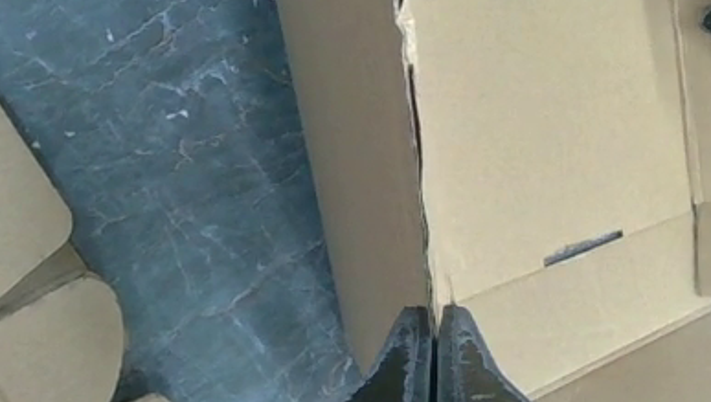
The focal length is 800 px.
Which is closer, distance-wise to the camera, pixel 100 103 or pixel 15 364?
pixel 15 364

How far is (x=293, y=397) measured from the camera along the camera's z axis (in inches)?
14.12

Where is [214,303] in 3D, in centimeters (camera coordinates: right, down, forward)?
(-6.0, 4.5, 35.1)

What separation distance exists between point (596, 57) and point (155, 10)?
0.739ft

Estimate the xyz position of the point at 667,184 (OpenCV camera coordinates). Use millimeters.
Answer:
(183, -10, 448)

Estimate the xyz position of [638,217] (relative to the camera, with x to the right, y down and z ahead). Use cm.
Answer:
(16.2, 1.0, 43.9)

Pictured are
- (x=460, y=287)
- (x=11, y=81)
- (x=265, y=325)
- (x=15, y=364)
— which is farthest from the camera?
(x=460, y=287)

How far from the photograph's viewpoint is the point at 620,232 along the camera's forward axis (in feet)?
1.419

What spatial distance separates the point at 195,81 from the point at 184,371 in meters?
0.126

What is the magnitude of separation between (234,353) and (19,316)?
8.8 cm

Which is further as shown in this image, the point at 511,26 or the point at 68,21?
the point at 511,26

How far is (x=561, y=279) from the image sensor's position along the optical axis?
0.415m

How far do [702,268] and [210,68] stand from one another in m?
0.303

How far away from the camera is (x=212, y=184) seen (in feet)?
1.174

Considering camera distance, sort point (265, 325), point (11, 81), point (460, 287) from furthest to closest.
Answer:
point (460, 287) > point (265, 325) > point (11, 81)

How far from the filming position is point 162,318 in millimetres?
342

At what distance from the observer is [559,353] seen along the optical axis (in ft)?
1.351

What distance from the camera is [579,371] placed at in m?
0.416

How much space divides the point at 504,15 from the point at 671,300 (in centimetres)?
19.5

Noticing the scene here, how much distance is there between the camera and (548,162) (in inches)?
16.18

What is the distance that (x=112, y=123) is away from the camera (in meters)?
0.345

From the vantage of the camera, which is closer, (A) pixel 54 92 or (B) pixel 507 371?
(A) pixel 54 92
